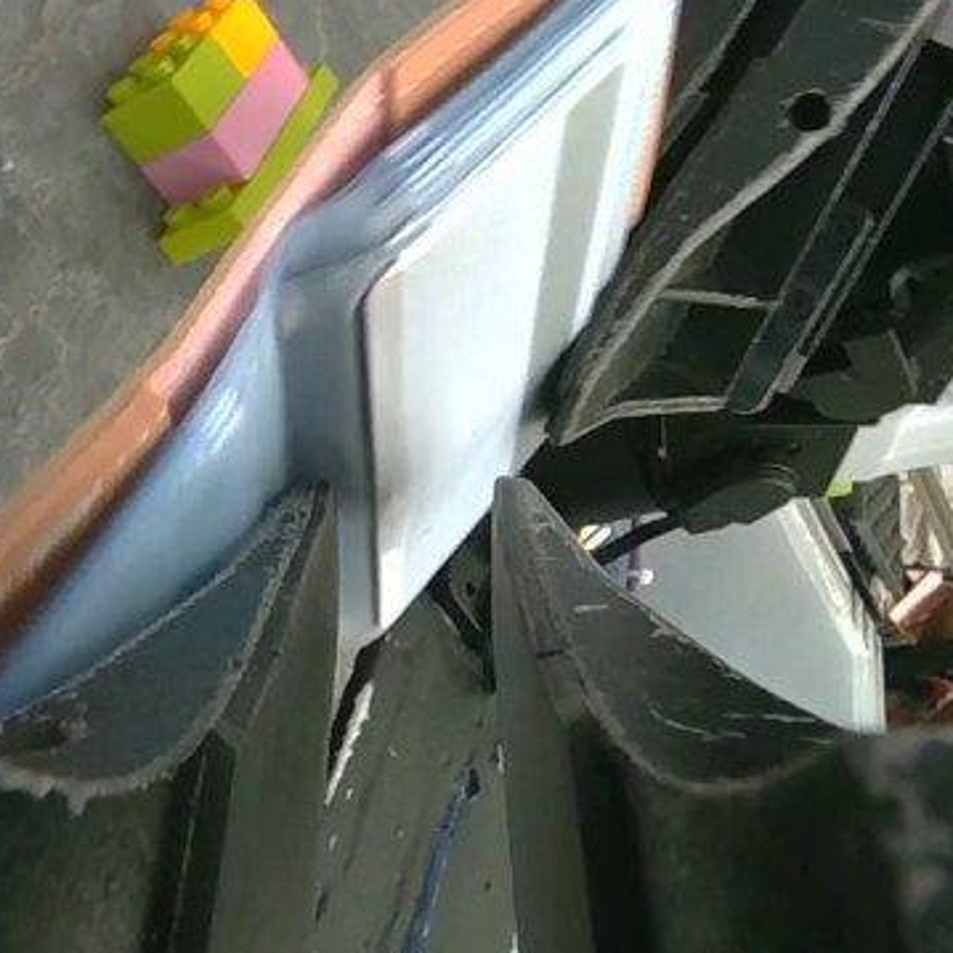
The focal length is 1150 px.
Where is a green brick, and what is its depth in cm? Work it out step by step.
Pixel: (179, 88)
Endpoints: (106, 130), (232, 67)
Span in pixels = √((232 − 106)² + (130 − 67)²) = 141 px
Actual span ≈ 4.3 cm
Distance = focal length × actual span / span in pixels = 1150 × 4.3 / 141 = 35.1 cm
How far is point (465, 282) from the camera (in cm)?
13.4
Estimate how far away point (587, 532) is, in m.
0.51
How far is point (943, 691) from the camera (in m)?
3.31
